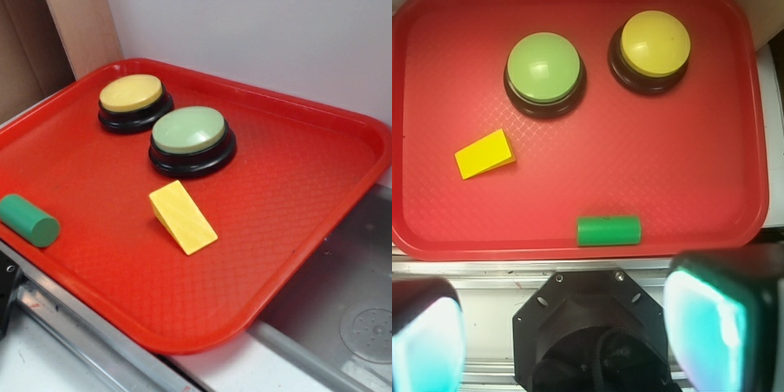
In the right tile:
For my lab report, what is the width of the green cylinder @ x=609, y=230 in millimeters? Number only. 29
How long is the green cylinder @ x=609, y=230 in actual size in millimeters? Number only. 62
What distance separates the yellow button @ x=652, y=47 from the pale green-topped button @ x=545, y=73 in millimeters? Number only. 108
